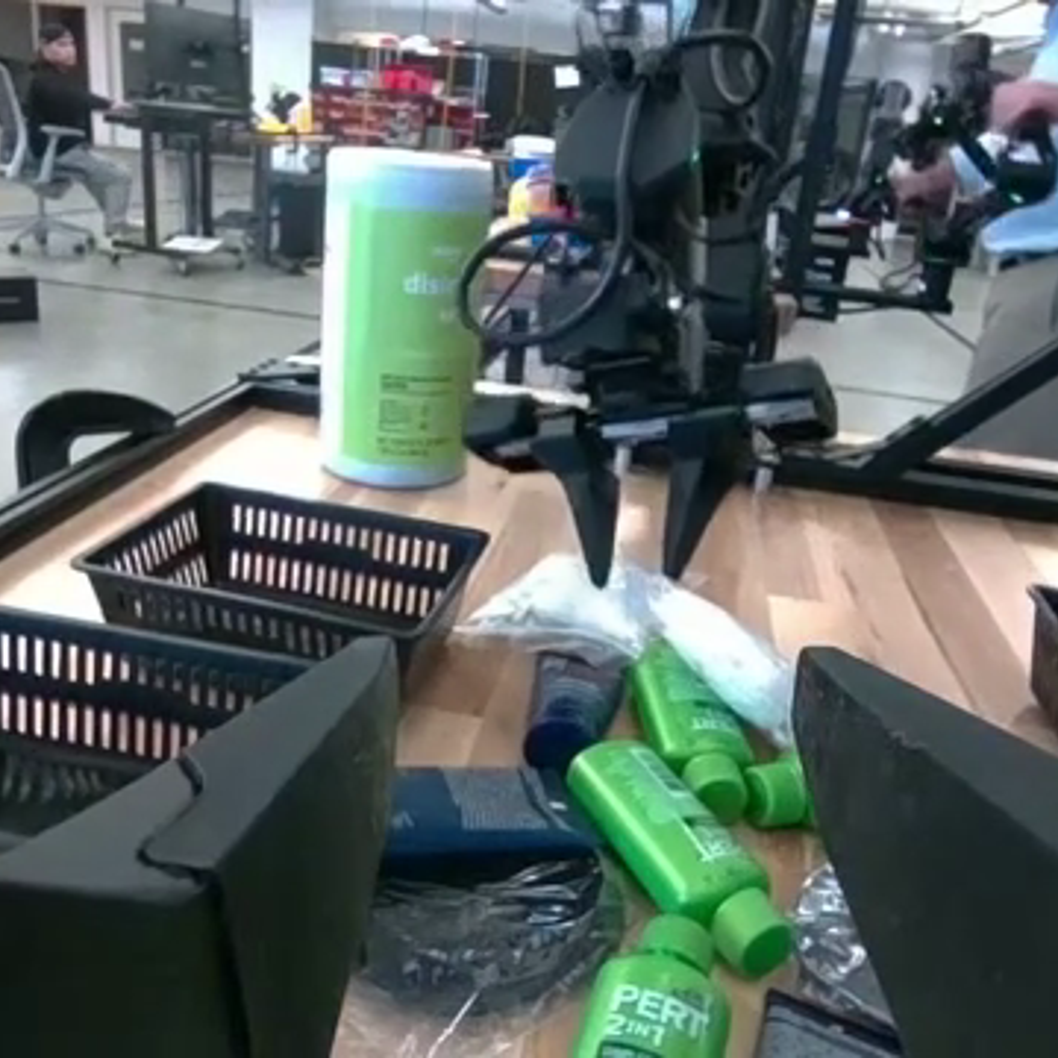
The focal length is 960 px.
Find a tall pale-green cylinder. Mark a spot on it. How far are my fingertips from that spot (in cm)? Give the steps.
Where the fingertips would meet: pixel (602, 705), depth: about 11.0 cm
Tall pale-green cylinder: pixel (407, 195), depth: about 59.0 cm
Ahead = object depth - fingertip depth = 59.0 - 11.0 = 48.0 cm
Right of the fingertips: about -7.7 cm
Down from the fingertips: about -23.2 cm
Distance = sqrt(ahead^2 + right^2 + down^2) = sqrt(48.0^2 + (-7.7)^2 + (-23.2)^2) = 53.9 cm
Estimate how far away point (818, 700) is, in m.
0.098
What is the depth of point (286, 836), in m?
0.069
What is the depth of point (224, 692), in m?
0.351
